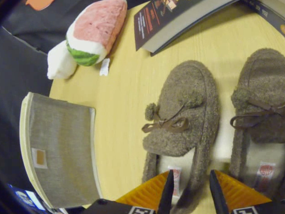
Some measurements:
In camera coordinates, the watermelon-slice plush at 91,36 has a depth of 30.5 centimetres.
In camera coordinates, the dark book at 189,4 has a depth of 17.7 centimetres.
In camera coordinates, the spot at pixel 191,25 has a depth of 21.2 centimetres.
